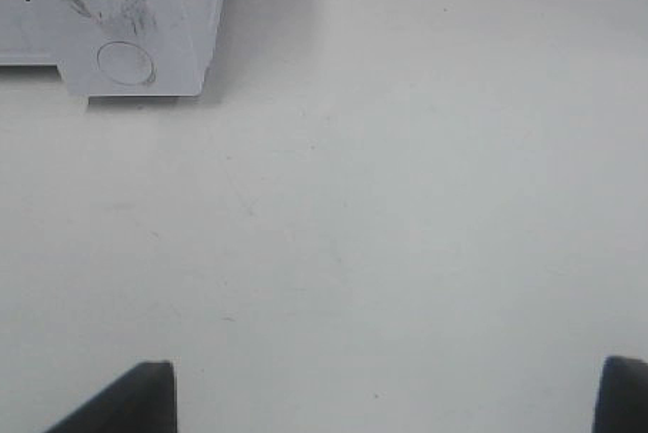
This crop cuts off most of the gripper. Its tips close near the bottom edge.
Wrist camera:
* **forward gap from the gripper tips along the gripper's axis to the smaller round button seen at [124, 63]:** 0.392 m
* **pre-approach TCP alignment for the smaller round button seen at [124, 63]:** left 0.168 m, then up 0.002 m
